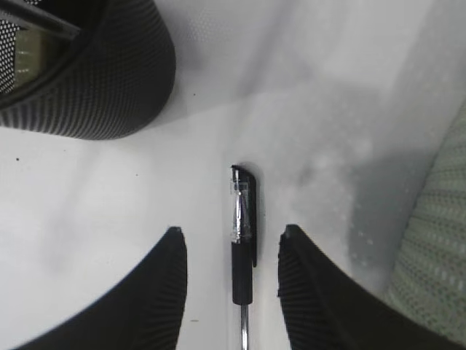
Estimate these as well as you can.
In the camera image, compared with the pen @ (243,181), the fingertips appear lower.
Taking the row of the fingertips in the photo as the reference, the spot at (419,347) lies below it.
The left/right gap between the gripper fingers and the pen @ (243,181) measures 0.7 centimeters to the right.
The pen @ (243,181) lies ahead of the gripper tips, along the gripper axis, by 6.0 centimeters.
